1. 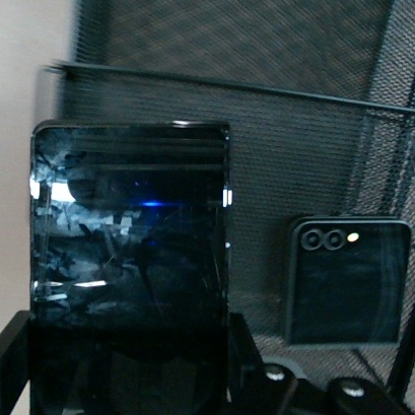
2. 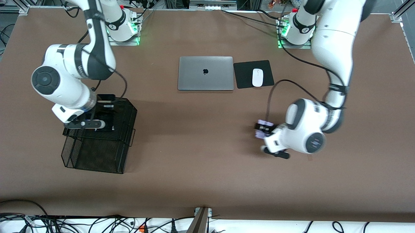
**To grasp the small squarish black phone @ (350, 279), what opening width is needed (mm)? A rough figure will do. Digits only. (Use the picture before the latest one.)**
71

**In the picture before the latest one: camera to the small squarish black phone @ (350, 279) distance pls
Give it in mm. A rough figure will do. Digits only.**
229

